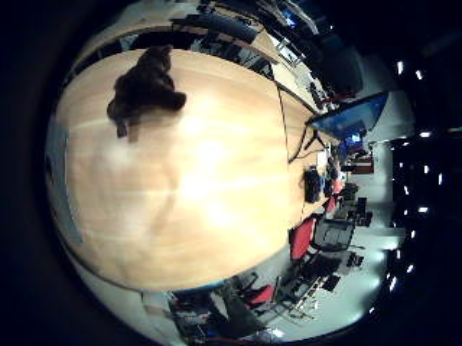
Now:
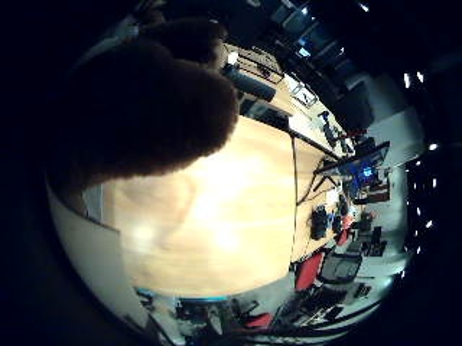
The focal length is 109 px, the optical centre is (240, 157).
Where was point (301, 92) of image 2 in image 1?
[284, 50]
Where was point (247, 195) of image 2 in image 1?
[228, 146]
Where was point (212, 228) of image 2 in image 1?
[184, 194]
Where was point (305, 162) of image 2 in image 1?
[293, 117]
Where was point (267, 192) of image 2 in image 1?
[254, 143]
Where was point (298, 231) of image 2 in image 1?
[292, 194]
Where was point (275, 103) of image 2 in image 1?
[255, 45]
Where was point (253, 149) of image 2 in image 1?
[232, 91]
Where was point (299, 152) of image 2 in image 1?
[287, 105]
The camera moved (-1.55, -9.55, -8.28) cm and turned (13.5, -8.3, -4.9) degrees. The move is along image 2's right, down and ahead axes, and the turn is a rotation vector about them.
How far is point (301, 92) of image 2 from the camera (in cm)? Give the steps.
In image 1: (284, 50)
Lens distortion: too large to triangulate
Depth ≈ 87.5 cm
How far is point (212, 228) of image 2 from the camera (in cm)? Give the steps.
In image 1: (184, 194)
Lens distortion: too large to triangulate
Depth ≈ 29.3 cm
